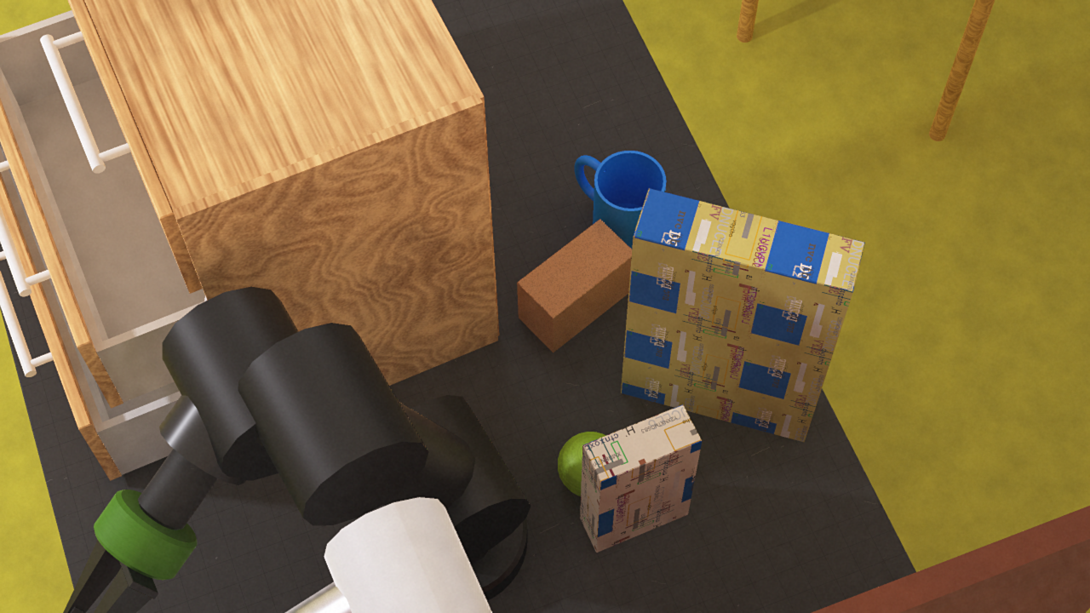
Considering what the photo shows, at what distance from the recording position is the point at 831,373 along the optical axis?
265.2 cm

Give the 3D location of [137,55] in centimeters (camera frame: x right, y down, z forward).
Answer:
(-33.4, -20.6, 137.8)

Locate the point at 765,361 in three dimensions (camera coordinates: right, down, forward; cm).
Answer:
(20.3, 5.1, 154.5)

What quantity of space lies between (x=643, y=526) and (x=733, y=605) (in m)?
0.11

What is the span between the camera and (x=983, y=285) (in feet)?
8.94

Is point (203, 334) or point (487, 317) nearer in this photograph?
point (203, 334)

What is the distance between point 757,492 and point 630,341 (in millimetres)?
203

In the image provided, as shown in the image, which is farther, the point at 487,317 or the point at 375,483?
the point at 487,317

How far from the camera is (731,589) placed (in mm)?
1598

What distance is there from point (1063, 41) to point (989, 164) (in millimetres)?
304

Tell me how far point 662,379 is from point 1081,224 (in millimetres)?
1391

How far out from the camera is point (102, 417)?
1.59 meters

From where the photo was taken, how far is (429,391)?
169.9cm

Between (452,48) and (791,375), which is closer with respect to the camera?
(452,48)

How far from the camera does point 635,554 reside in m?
1.61

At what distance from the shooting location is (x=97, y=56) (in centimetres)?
139.3

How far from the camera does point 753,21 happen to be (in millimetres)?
2912

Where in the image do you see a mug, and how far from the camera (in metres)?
(621, 188), 1.771 metres
